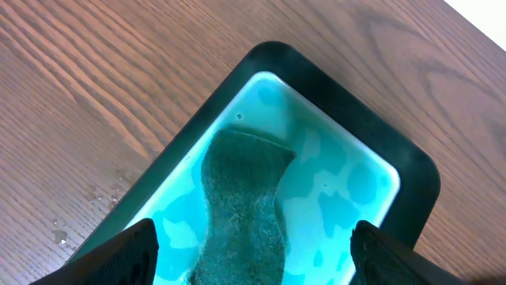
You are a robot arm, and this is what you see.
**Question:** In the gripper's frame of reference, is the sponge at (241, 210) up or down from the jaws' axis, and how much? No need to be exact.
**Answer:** down: 5 cm

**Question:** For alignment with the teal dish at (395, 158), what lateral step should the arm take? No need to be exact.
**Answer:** right: 12 cm

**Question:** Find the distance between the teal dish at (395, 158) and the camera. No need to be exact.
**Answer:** 22 cm

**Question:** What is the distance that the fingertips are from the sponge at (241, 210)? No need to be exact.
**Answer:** 8 cm

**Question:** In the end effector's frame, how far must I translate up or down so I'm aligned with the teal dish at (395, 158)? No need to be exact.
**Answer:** down: 4 cm

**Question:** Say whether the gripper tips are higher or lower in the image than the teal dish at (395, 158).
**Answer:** lower

